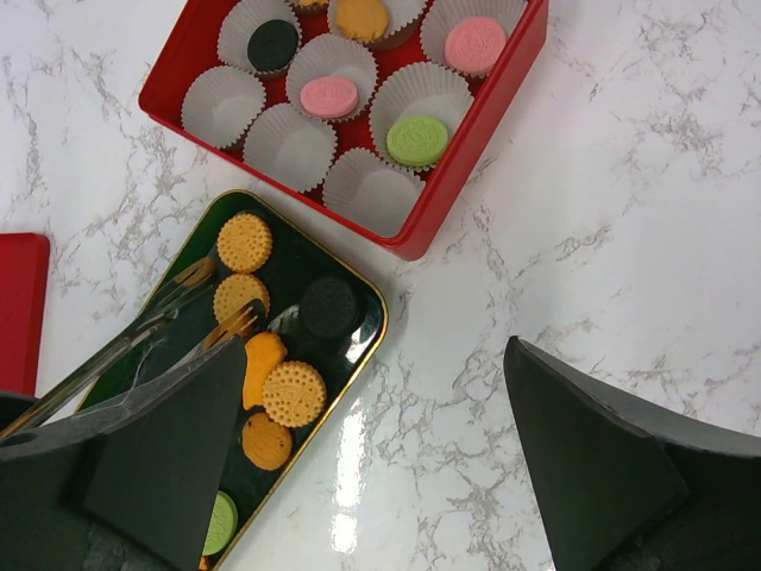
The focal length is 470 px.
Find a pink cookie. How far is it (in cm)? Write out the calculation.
Pixel: (328, 98)
Opposite edges: (300, 97), (358, 97)
Apparent size = 358 − 300 = 58 px
Actual size ≈ 4.6 cm
Depth = focal length × actual size ÷ apparent size = 470 × 4.6 ÷ 58 = 37.3 cm
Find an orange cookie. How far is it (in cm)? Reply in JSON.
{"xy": [268, 440], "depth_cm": 34.9}
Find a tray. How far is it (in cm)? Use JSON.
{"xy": [188, 54], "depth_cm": 37.3}
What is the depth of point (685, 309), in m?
0.29
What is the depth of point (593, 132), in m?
0.32
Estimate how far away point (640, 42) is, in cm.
31.5
